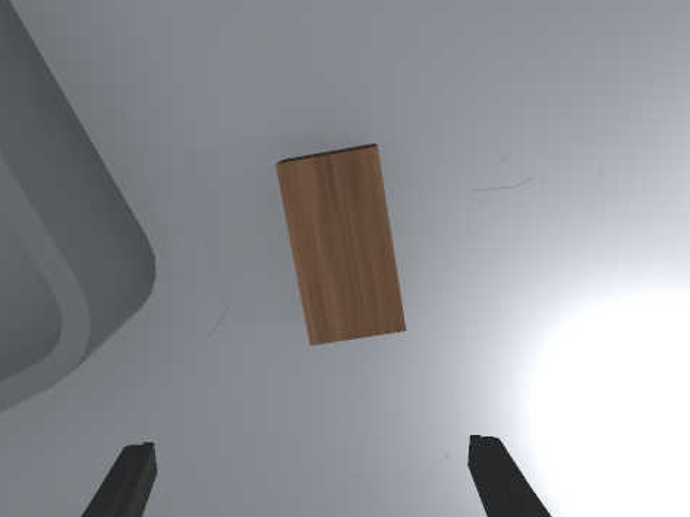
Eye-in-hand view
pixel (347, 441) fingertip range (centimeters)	9
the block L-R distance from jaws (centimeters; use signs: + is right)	+1
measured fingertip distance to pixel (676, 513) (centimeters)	16
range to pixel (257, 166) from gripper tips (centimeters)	10
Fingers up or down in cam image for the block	up
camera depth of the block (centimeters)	18
